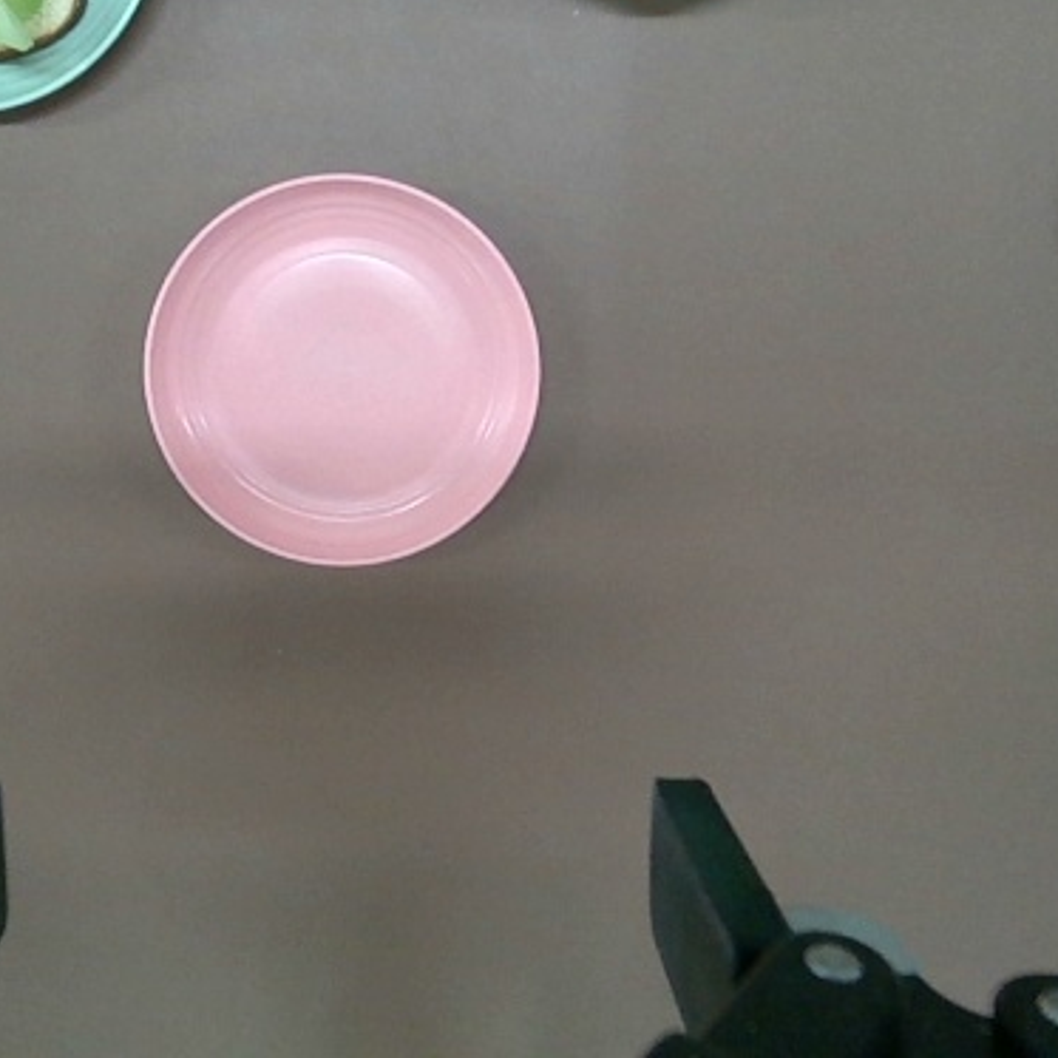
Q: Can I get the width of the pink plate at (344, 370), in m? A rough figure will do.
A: 0.20m
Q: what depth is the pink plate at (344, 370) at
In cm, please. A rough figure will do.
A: 58cm
